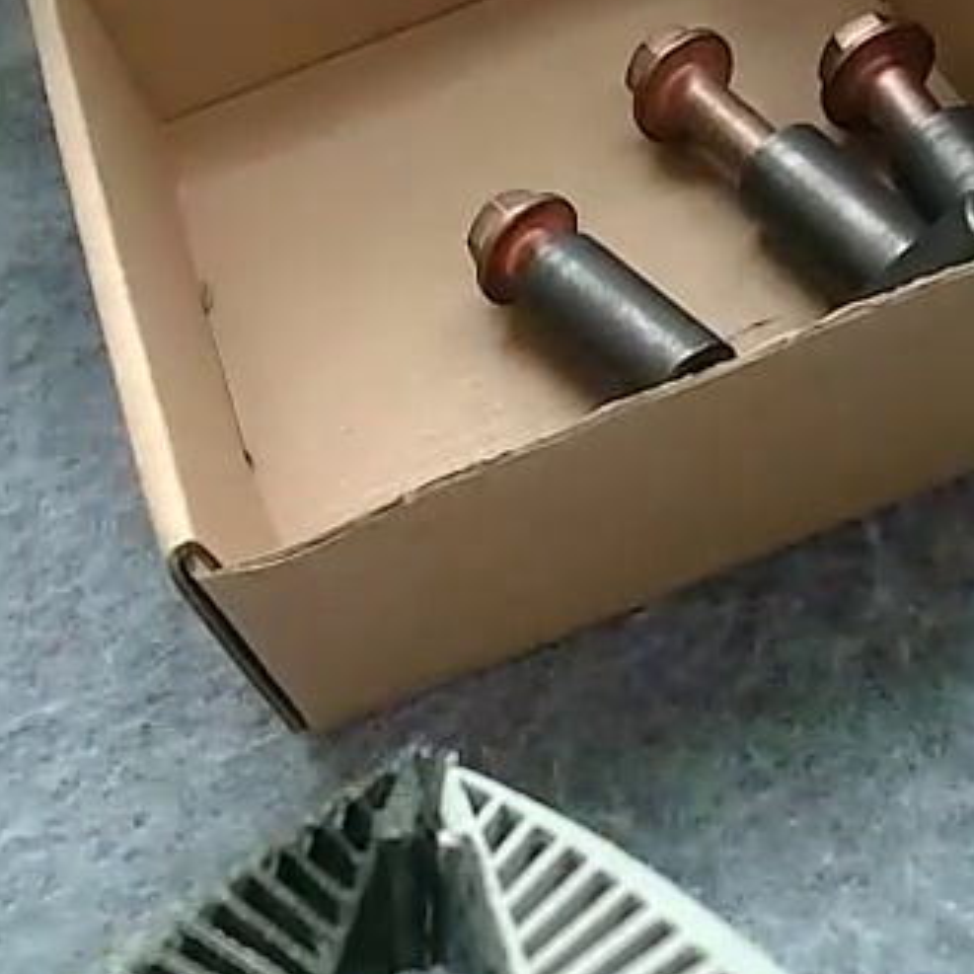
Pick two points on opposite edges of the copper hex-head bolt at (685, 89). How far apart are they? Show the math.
Actual span ≈ 2.9 cm
Edges: (656, 33), (731, 177)
Apparent span = √((731 - 656)² + (177 - 33)²) = 162 px
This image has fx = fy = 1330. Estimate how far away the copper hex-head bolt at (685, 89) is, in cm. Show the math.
Distance = focal length · actual span / apparent span = 1330 · 2.9 / 162 = 23.8 cm
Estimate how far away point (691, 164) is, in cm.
24.5
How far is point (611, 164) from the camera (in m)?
0.249
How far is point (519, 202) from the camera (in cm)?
22.2
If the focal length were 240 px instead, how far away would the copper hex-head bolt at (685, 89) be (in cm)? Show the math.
Distance = focal length · actual span / apparent span = 240 · 2.9 / 162 = 4.3 cm
